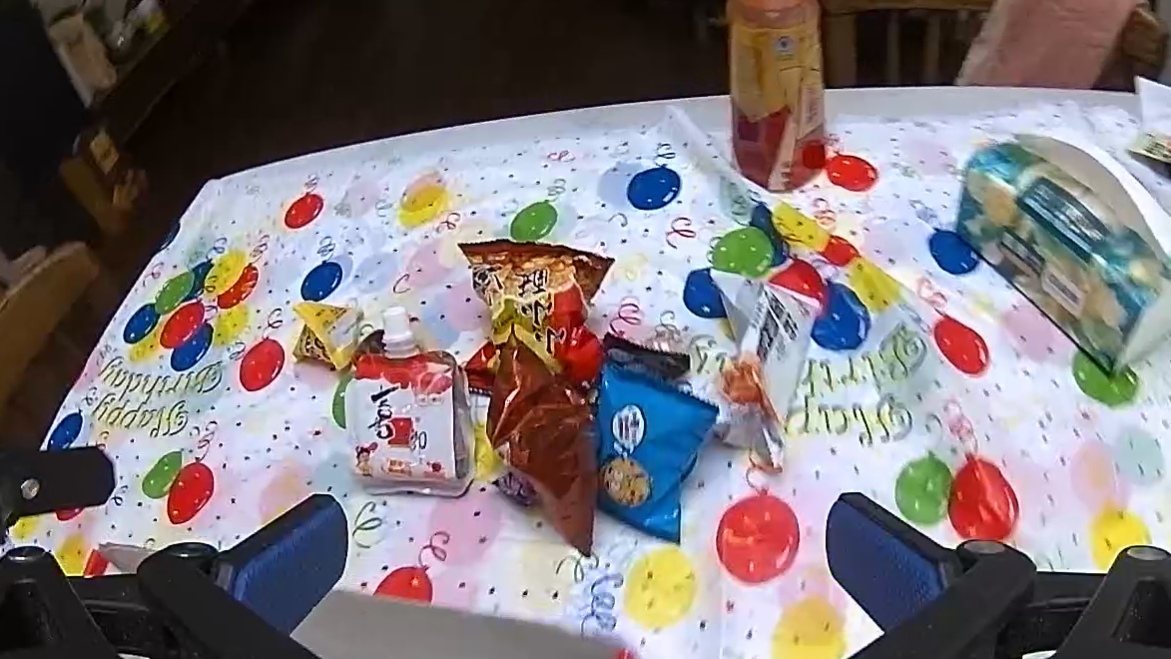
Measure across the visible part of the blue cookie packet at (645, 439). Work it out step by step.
True size ≈ 7.6 cm
Opposite edges: (621, 520), (663, 382)
Size in pixels = √((663 - 621)² + (520 - 382)²) = 144 px
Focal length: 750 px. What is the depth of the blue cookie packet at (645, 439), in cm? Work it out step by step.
Depth = focal length · true size / size in pixels = 750 · 7.6 / 144 = 39.6 cm
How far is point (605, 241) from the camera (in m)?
0.55
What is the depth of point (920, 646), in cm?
6.6
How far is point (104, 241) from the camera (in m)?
2.10
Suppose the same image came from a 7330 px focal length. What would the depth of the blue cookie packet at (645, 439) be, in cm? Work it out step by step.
Depth = focal length · true size / size in pixels = 7330 · 7.6 / 144 = 386.9 cm
